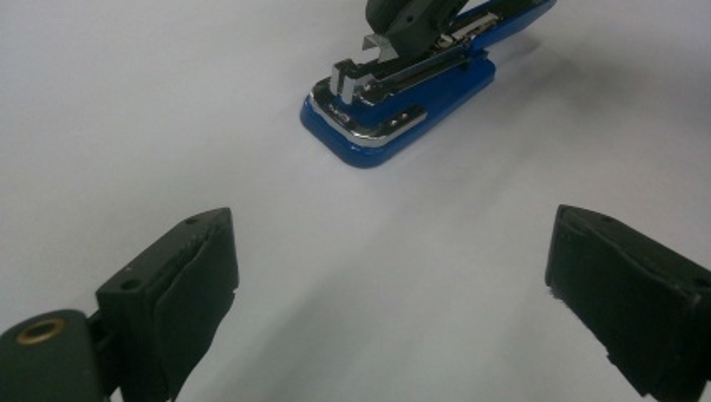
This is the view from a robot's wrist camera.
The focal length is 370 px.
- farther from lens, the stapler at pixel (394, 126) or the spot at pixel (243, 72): the spot at pixel (243, 72)
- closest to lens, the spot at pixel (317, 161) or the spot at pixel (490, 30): the spot at pixel (317, 161)
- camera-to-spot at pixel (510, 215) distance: 18.4 cm
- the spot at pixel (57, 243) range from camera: 14.6 cm
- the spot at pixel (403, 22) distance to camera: 16.8 cm
